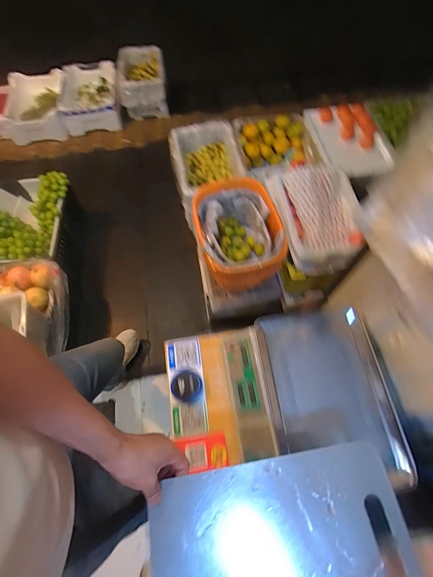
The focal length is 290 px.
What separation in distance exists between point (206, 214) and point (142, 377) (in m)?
0.811

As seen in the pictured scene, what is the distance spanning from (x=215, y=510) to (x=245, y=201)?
969 mm

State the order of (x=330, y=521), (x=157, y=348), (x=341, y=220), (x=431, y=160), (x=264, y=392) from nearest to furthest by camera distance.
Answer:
(x=431, y=160), (x=330, y=521), (x=264, y=392), (x=341, y=220), (x=157, y=348)

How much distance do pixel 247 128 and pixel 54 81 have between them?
1.740 m

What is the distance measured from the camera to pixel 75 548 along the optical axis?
418 mm

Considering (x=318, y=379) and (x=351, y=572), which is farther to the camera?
(x=318, y=379)

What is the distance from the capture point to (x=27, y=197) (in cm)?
151.7

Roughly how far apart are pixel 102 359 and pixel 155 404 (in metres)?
0.689

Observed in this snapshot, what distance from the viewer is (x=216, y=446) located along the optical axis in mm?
659

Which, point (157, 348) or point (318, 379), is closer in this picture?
point (318, 379)

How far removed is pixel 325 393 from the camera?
0.653 m

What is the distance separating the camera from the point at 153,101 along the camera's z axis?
6.578ft

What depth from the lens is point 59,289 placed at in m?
1.201

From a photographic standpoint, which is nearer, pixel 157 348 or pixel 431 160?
pixel 431 160

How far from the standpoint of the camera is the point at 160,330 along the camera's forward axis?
1379 millimetres

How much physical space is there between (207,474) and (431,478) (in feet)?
1.781

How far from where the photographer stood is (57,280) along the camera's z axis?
3.963 ft

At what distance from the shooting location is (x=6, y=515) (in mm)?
277

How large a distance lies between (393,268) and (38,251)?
1.373 metres

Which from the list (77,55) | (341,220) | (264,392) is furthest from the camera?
(77,55)

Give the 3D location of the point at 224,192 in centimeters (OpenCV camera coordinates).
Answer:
(3.0, -37.2, 112.3)

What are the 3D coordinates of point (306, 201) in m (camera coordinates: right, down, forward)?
(0.315, -0.304, 1.020)

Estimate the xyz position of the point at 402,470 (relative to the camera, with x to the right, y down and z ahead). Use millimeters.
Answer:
(339, 333, 530)
